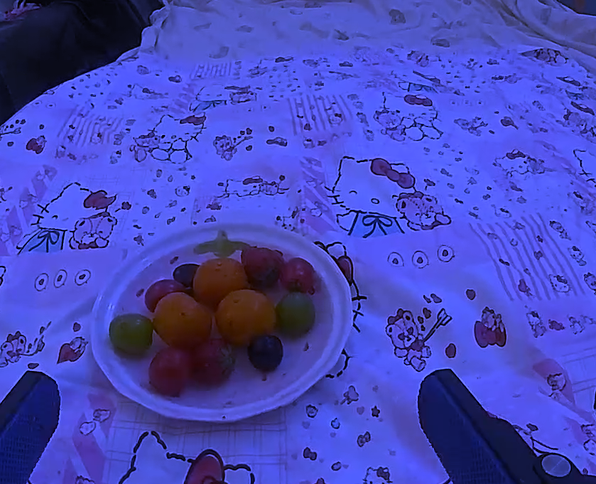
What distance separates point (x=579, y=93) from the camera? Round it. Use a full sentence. The estimated depth of point (x=579, y=93) from the camera is 0.65 metres.
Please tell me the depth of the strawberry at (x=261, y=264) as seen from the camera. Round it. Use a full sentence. Seen from the camera, the strawberry at (x=261, y=264) lies at a depth of 0.35 metres.
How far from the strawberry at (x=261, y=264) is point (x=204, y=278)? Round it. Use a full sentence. The Euclidean distance from point (x=204, y=278) to the strawberry at (x=261, y=264) measures 0.05 metres.
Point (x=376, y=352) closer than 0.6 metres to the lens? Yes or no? Yes.
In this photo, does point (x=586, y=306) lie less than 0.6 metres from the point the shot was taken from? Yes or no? Yes.
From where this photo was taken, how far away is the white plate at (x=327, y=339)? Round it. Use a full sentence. From the look of it, the white plate at (x=327, y=339) is 0.31 metres from the camera.
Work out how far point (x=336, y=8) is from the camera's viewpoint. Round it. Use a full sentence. The camera is separated from point (x=336, y=8) by 1.18 metres.
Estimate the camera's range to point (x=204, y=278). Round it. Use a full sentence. The depth of point (x=204, y=278) is 0.33 metres.
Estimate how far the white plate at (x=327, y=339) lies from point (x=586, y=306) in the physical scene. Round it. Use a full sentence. The vector from point (x=586, y=306) to the white plate at (x=327, y=339) has a length of 0.21 metres.
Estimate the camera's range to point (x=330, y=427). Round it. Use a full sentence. The camera is separated from point (x=330, y=427) by 0.26 metres.
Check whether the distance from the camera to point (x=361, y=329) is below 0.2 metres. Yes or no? No.
